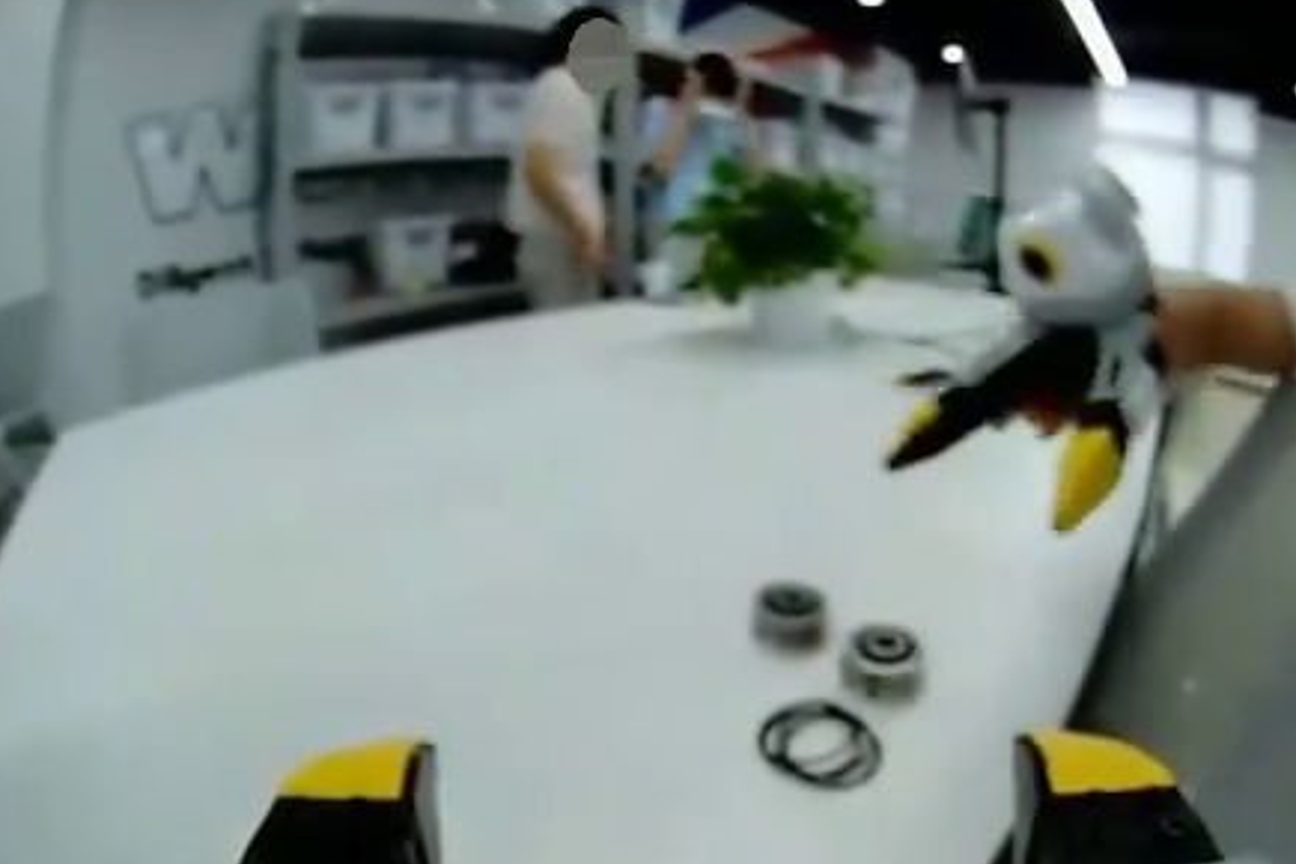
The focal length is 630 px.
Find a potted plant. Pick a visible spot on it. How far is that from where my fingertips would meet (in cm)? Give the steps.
Where the fingertips would meet: at (731, 749), depth: about 11.6 cm
Potted plant: at (782, 239), depth: about 92.0 cm
Forward = object depth - fingertip depth = 92.0 - 11.6 = 80.4 cm
Right of the fingertips: about 10.0 cm
Down from the fingertips: about -38.1 cm
Total distance = sqrt(forward^2 + right^2 + down^2) = sqrt(80.4^2 + 10.0^2 + (-38.1)^2) = 89.5 cm
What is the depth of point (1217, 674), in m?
0.229
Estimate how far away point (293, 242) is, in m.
2.141
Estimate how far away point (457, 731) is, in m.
0.255
